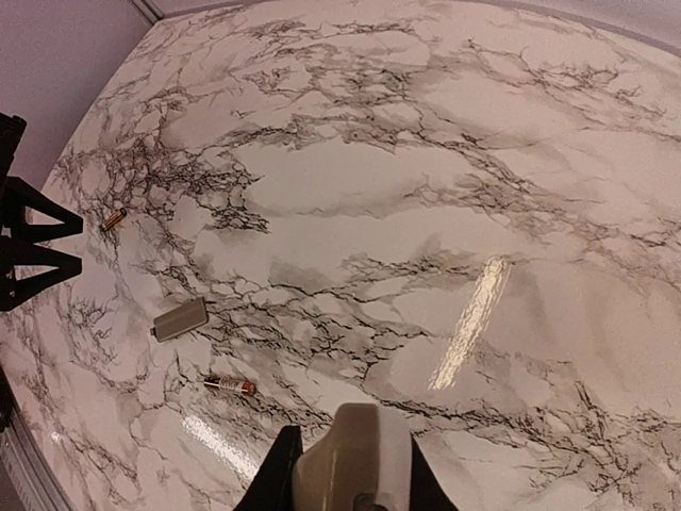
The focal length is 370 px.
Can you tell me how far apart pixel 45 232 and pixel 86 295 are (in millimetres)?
133

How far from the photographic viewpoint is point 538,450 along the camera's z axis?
17.6 centimetres

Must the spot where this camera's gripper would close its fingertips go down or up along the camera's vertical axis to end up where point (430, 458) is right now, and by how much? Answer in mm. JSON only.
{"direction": "down", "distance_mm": 77}

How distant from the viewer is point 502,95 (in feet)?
0.87

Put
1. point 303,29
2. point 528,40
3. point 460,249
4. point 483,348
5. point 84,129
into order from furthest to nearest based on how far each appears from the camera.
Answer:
point 84,129, point 303,29, point 528,40, point 460,249, point 483,348

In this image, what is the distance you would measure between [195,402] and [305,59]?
1.178ft

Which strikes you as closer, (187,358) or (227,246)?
(187,358)

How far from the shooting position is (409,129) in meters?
0.29

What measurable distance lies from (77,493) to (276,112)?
1.567 feet

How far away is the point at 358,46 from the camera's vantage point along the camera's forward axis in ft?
1.13

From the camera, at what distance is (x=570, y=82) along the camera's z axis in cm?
24.7

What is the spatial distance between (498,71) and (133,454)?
0.48 meters

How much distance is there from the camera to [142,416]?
283 mm

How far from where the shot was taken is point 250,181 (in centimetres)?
32.6

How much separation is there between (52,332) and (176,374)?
0.25m

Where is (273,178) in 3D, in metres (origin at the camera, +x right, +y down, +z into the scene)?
(-0.051, -0.066, 0.317)

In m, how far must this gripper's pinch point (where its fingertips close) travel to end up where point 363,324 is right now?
0.15

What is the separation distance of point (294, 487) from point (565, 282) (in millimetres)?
214

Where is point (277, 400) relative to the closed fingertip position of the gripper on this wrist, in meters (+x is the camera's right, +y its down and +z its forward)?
(-0.042, 0.055, 0.153)

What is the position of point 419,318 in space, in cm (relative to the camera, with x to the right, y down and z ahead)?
(5.7, 4.3, 23.3)

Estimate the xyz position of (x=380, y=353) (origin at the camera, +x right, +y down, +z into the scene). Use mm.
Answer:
(32, 66, 234)

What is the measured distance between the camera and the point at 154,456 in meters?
0.27

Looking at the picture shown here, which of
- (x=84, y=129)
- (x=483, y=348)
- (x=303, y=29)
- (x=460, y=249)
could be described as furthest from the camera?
(x=84, y=129)

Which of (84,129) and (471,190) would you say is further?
(84,129)

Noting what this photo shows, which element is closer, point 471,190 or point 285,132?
point 471,190

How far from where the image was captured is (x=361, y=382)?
0.23m

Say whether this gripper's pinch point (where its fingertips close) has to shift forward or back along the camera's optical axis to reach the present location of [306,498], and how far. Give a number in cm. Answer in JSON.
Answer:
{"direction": "back", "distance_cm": 3.5}
